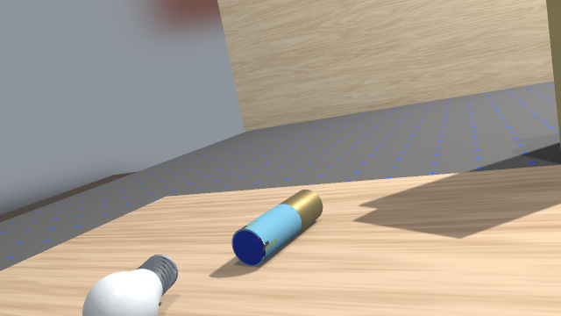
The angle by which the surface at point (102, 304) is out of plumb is 35 deg.
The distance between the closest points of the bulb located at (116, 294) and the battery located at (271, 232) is 3 centimeters.
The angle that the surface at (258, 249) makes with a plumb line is 0 deg.
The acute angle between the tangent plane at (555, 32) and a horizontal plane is 90 deg.
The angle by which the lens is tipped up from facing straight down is 81 deg.
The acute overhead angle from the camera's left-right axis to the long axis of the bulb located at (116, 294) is 78 deg.
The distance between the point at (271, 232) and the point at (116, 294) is 9 centimeters.
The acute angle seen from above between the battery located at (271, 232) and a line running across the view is 59 deg.
